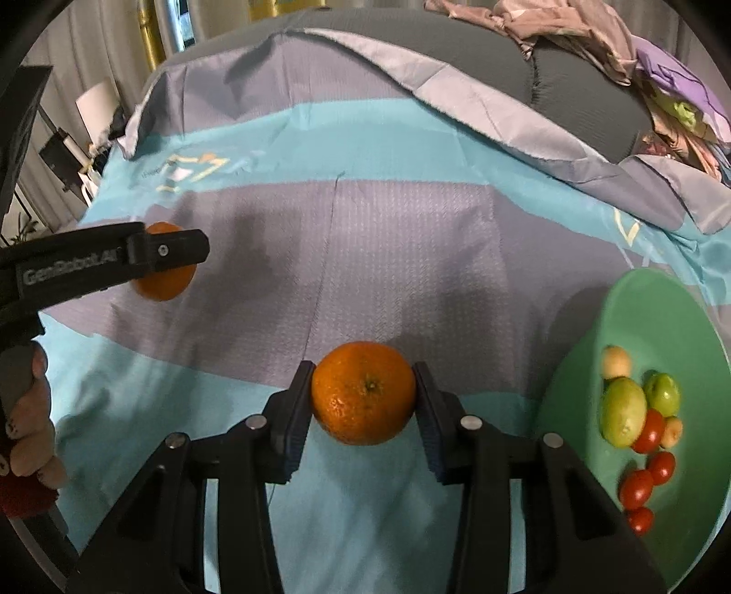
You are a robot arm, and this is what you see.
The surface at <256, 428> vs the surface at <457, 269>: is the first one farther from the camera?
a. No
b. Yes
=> a.
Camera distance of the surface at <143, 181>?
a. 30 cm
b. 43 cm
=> a.
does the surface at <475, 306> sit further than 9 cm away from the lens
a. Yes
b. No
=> a.
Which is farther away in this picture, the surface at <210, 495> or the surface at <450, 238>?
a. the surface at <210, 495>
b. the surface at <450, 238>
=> b.
